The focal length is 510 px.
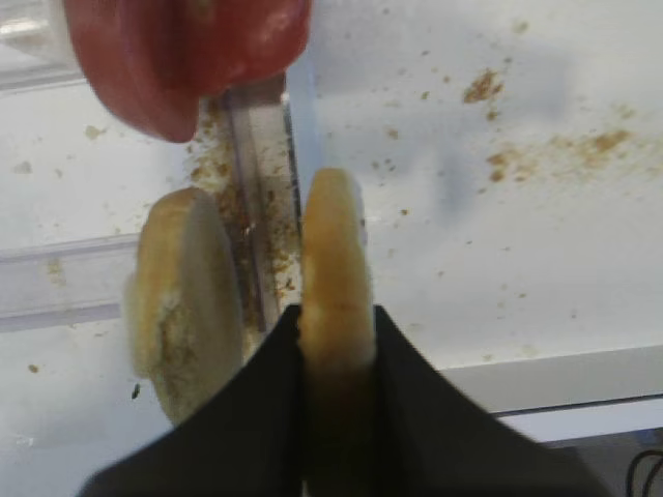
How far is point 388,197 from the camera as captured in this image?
216 millimetres

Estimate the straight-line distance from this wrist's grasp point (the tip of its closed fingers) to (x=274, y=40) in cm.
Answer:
8.3

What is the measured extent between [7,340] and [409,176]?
199 mm

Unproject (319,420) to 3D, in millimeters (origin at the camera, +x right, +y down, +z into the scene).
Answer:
(-2, 35, 91)

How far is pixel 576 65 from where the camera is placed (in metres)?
0.200

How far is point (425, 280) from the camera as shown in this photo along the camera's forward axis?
8.99 inches

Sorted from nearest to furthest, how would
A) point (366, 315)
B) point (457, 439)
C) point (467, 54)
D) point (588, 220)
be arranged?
point (457, 439)
point (366, 315)
point (467, 54)
point (588, 220)

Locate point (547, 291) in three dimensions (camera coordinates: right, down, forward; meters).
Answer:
(0.097, 0.030, 0.230)

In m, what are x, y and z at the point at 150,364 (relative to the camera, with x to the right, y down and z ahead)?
(-0.051, 0.040, 0.144)

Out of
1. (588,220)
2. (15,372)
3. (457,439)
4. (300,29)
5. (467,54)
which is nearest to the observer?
(457,439)

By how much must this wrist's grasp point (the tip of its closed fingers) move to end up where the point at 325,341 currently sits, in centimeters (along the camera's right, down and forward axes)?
(-0.2, -0.7, -3.0)

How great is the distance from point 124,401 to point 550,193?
219 millimetres

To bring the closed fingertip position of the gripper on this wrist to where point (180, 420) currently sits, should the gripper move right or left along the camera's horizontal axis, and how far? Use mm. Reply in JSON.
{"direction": "left", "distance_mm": 47}

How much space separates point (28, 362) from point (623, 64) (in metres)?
0.289

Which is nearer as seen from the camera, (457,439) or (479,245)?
(457,439)

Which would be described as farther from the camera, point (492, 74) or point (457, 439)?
point (492, 74)

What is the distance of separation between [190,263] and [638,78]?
0.605 feet

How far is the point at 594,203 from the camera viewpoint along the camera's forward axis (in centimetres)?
21.8

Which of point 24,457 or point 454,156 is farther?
point 24,457

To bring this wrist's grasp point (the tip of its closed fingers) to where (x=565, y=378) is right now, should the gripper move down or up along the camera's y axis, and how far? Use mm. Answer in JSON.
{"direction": "down", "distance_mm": 42}

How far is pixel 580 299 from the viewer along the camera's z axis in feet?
0.761

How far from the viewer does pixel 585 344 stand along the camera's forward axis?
23.9 cm

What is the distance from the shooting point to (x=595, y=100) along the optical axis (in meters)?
0.205

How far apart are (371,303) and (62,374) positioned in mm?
207

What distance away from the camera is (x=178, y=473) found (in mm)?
56

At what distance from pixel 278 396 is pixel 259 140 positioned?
149 mm

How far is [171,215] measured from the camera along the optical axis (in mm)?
153
